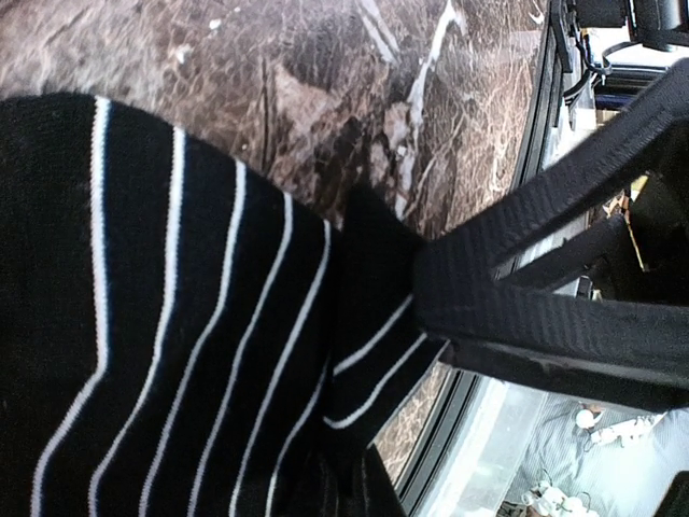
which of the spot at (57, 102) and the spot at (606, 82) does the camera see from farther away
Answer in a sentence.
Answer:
Between the spot at (57, 102) and the spot at (606, 82), the greater distance from the camera belongs to the spot at (606, 82).
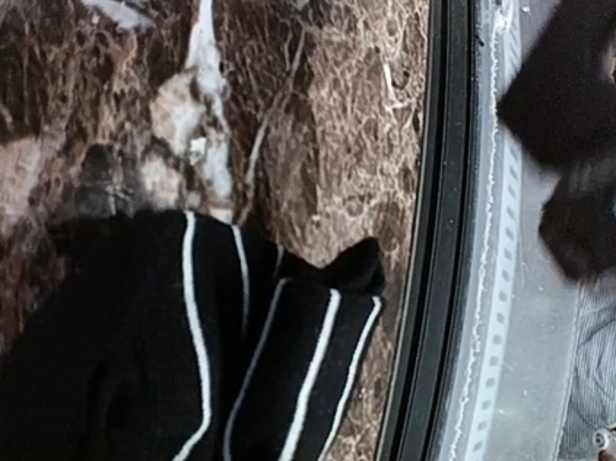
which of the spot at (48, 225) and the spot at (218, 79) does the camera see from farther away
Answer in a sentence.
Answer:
Between the spot at (48, 225) and the spot at (218, 79), the greater distance from the camera belongs to the spot at (218, 79).
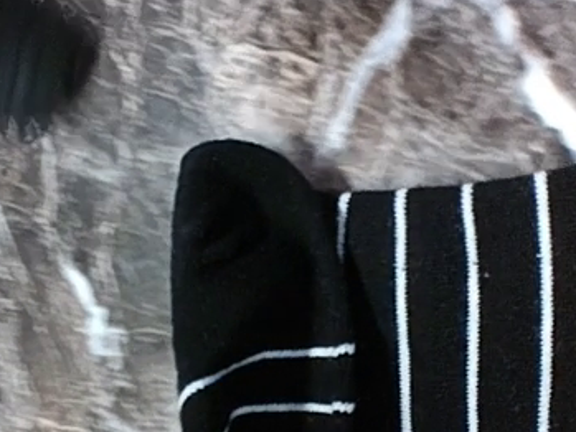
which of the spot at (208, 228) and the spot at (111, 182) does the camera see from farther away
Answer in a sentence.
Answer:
Between the spot at (208, 228) and the spot at (111, 182), the greater distance from the camera belongs to the spot at (111, 182).
